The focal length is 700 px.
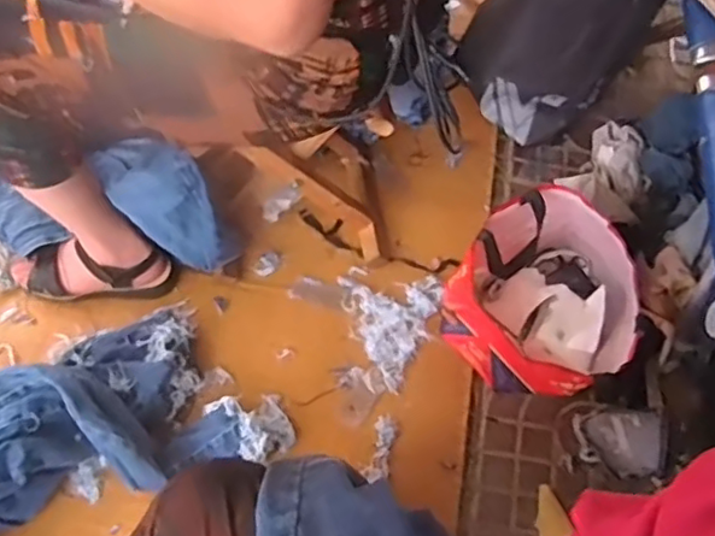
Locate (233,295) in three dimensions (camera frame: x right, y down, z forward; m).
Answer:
(-0.191, 0.043, 1.079)

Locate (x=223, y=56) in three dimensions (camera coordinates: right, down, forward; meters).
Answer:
(-0.144, -0.229, 0.759)

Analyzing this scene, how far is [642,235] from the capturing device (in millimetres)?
1093

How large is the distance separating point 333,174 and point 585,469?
2.068ft

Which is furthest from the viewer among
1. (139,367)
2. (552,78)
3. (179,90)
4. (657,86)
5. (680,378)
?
(657,86)

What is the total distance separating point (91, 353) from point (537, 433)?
2.074 ft

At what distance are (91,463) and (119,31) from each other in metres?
0.553

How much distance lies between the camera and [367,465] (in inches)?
36.98

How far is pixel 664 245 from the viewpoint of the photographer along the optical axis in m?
1.074

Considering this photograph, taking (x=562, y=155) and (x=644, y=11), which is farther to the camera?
(x=562, y=155)

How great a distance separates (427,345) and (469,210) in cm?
34.7

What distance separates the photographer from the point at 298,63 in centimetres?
76.8

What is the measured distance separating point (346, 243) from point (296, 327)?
17.7 centimetres

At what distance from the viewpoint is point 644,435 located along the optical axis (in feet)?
3.121

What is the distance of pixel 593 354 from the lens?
95.1cm

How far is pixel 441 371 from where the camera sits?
1.014 m

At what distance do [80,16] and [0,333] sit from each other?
1.898ft

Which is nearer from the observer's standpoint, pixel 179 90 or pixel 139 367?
pixel 179 90

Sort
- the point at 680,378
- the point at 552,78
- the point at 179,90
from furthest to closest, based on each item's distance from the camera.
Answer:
1. the point at 552,78
2. the point at 680,378
3. the point at 179,90

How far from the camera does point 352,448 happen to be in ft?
3.124

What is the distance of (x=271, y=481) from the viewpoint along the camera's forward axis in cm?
57.0

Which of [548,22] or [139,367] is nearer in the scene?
[139,367]

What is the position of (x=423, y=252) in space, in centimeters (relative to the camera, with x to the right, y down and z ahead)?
(11.9, -2.8, 125.9)
